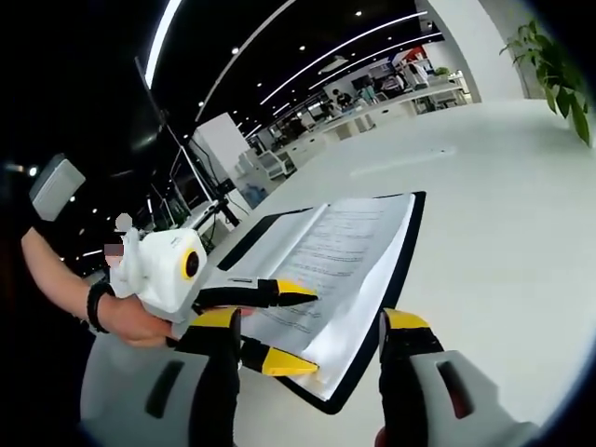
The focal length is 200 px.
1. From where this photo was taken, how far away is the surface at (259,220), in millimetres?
633 mm
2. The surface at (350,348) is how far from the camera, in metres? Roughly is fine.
0.14 m
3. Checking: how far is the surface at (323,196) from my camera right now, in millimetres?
488 mm
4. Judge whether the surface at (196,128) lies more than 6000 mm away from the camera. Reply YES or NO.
NO
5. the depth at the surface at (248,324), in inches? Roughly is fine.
9 in
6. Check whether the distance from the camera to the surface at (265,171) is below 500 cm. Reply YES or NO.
YES
